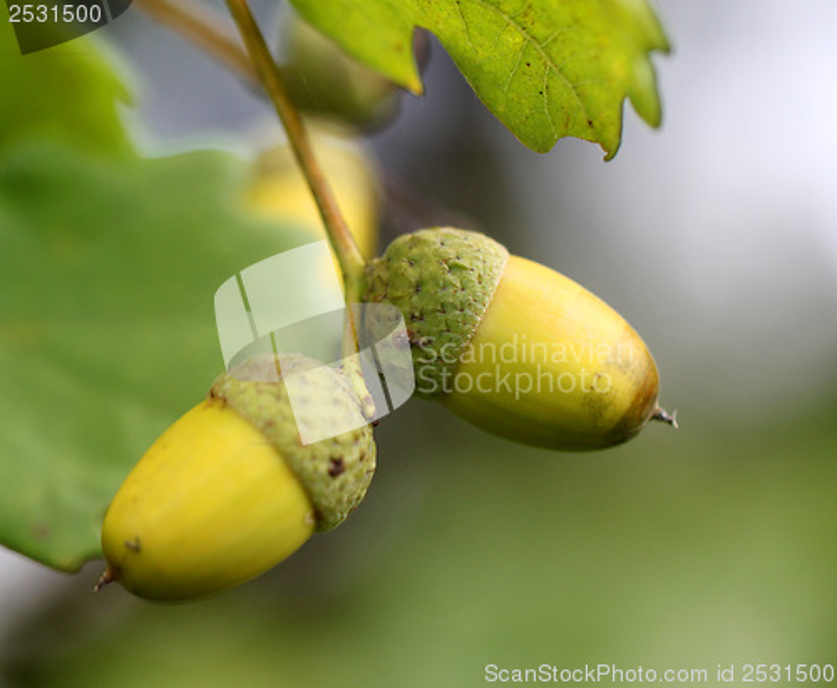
What is the distance between the camera and the acorn cap at (280, 429) (inches)? Leave out the unit. 4
If I'm looking through this camera, how far away is the point at (84, 56) (inches)? Leave out the unit. 6
Am I right that the point at (620, 400) is closer to the camera than the point at (59, 123), or not? Answer yes or no. Yes.
What depth would a depth sensor at the camera report for the yellow-green acorn at (514, 342) (inches)? Leave out the unit. 5
How far away does the point at (112, 362) sit from the point where this was shot (inches)? Leave out the unit. 5
What distance separates the acorn cap at (280, 429) from the yellow-green acorn at (514, 342) (inches)? Leave out the unit. 1
